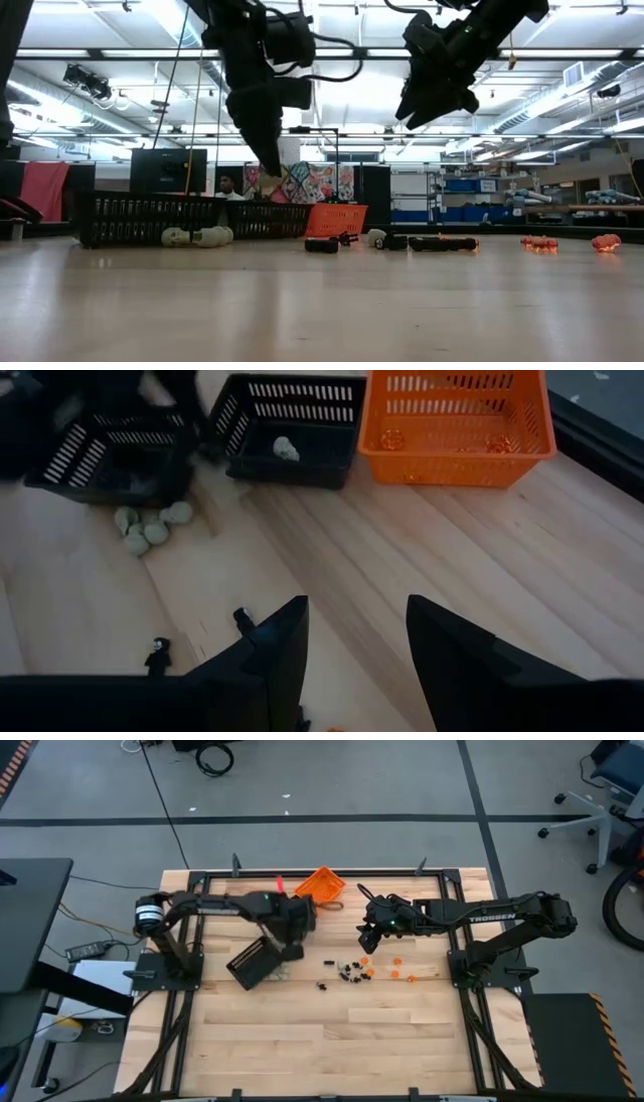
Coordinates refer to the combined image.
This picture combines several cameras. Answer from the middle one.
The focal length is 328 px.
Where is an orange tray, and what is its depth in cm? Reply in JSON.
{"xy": [457, 425], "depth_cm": 34.3}
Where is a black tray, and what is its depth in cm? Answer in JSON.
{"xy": [111, 456], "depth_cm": 40.1}
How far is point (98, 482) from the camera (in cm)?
38.3
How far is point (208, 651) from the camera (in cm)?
28.4
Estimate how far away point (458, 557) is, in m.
0.285
